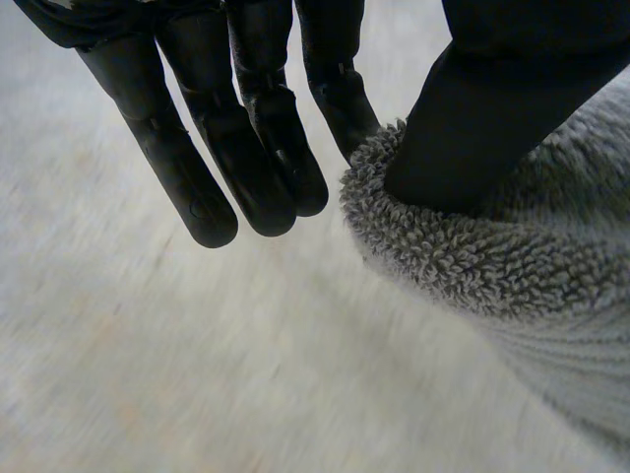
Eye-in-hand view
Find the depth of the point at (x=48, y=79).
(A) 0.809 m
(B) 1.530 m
(A)

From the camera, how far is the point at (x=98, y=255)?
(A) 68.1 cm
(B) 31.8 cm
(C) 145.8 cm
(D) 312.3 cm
(A)

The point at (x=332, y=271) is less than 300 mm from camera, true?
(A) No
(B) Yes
(A)

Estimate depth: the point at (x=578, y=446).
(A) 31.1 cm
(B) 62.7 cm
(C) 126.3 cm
(B)

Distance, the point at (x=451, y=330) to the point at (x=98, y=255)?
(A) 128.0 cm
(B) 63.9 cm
(B)

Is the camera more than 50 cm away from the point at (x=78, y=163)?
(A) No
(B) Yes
(B)

